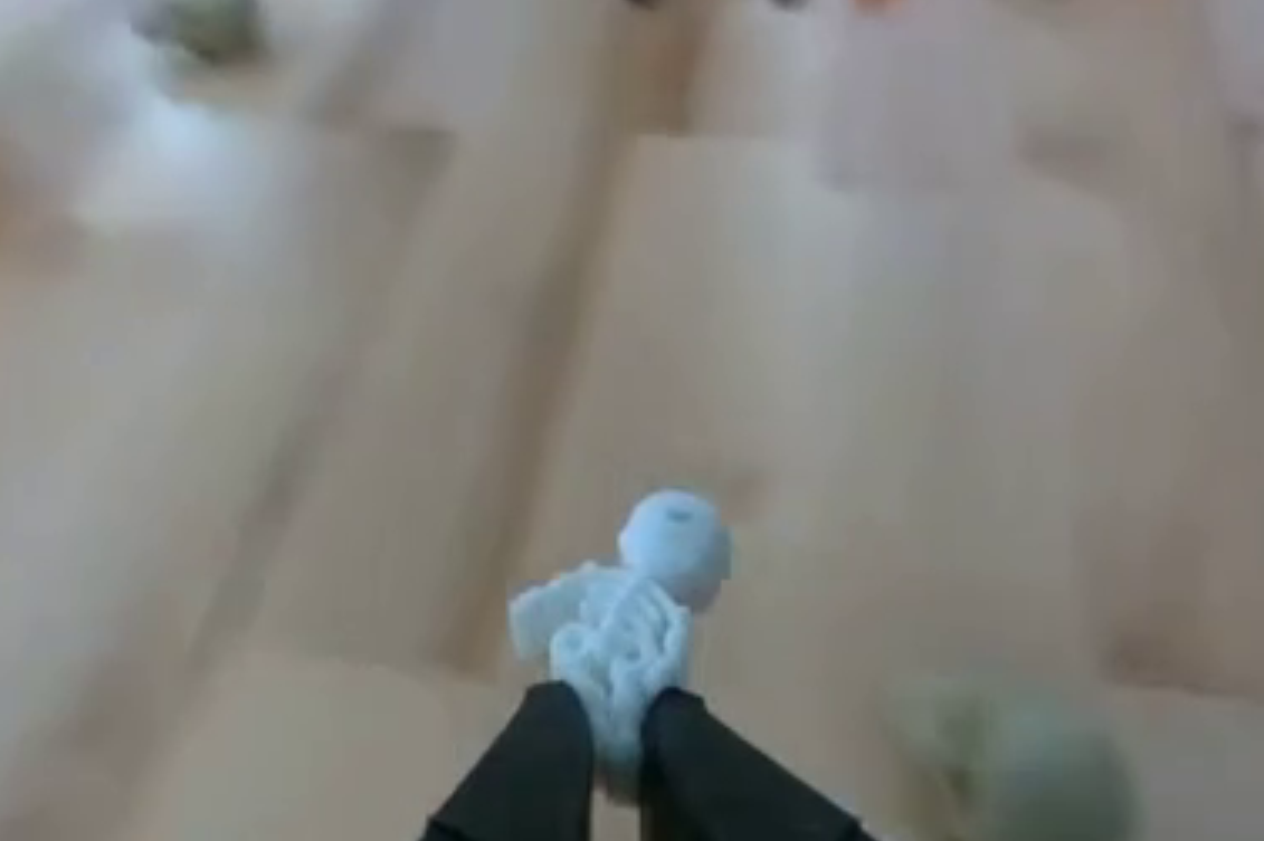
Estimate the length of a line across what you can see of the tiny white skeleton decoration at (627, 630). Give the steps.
Physical size ≈ 1.8 cm
Endpoints: (533, 586), (687, 659)
Size in the image = √((687 − 533)² + (659 − 586)²) = 170 px
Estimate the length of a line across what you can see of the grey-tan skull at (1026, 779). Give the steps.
Physical size ≈ 2.3 cm
Endpoints: (940, 817), (1115, 741)
Size in the image = √((1115 − 940)² + (817 − 741)²) = 191 px
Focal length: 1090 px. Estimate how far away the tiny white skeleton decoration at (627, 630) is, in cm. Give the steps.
Depth = focal length × physical size ÷ size in the image = 1090 × 1.8 ÷ 170 = 11.5 cm
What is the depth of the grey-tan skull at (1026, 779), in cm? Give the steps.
Depth = focal length × physical size ÷ size in the image = 1090 × 2.3 ÷ 191 = 13.1 cm
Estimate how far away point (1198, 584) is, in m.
0.163
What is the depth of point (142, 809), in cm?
15.5
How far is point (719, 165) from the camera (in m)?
0.247
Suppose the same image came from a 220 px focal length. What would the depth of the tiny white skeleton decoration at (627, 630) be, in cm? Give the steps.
Depth = focal length × physical size ÷ size in the image = 220 × 1.8 ÷ 170 = 2.3 cm
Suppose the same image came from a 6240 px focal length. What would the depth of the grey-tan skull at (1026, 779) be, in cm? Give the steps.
Depth = focal length × physical size ÷ size in the image = 6240 × 2.3 ÷ 191 = 75.1 cm
